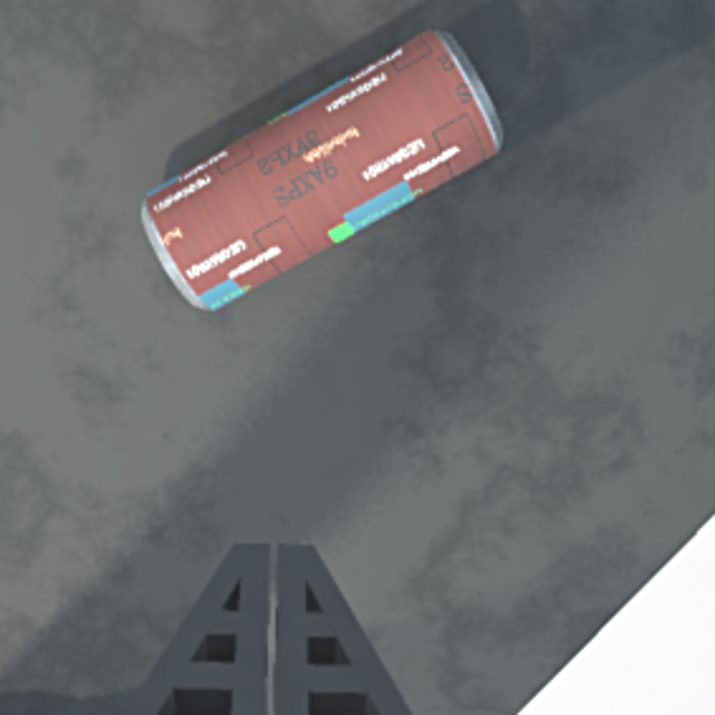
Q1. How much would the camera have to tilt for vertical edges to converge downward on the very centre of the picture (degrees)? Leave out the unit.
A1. 25

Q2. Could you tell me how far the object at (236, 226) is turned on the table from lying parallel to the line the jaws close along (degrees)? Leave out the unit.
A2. 31

